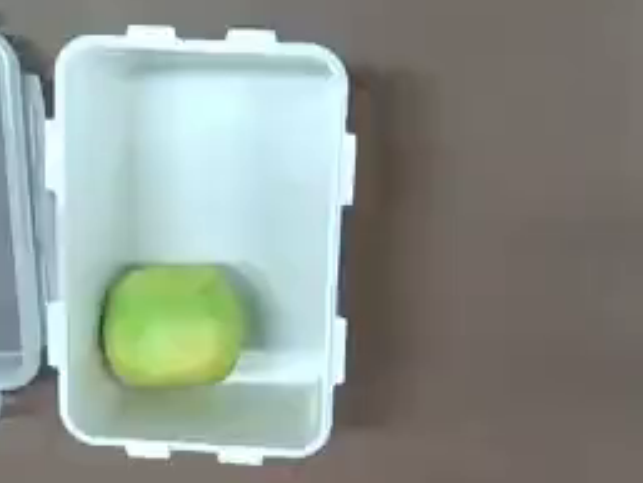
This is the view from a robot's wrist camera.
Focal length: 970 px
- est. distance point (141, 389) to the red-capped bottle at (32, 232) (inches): not found
- distance from camera to point (531, 249) (inches): 24
- range to the apple (inches): 21
- the box at (203, 118)–point (486, 183) distance (inches): 7
